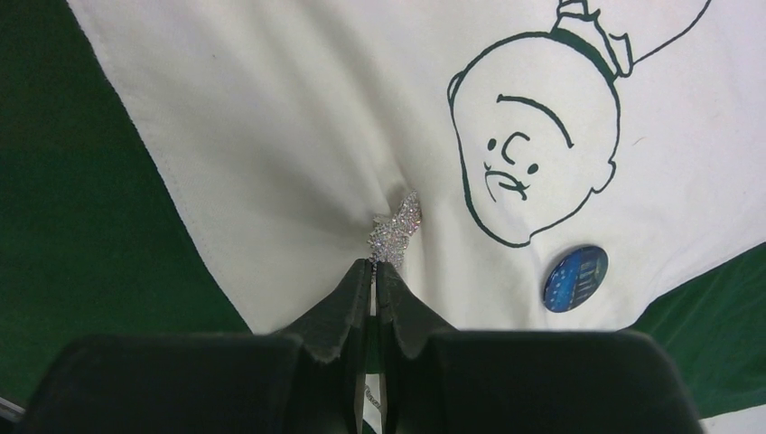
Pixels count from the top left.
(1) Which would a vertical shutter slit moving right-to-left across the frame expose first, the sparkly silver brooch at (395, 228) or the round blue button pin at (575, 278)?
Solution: The round blue button pin.
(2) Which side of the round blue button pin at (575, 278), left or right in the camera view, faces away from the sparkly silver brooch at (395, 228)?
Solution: Right.
